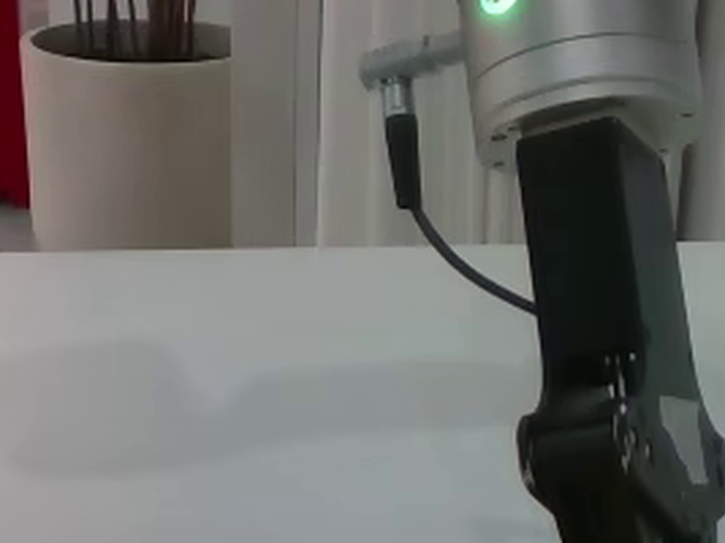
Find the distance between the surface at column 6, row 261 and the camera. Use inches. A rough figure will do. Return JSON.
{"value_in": 31}
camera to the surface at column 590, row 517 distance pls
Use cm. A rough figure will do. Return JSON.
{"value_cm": 34}
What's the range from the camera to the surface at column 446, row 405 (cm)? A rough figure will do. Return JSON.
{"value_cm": 63}
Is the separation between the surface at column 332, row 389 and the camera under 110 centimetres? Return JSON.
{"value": true}
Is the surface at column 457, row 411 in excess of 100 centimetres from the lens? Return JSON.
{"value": false}
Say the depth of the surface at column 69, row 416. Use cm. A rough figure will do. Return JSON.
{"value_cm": 62}
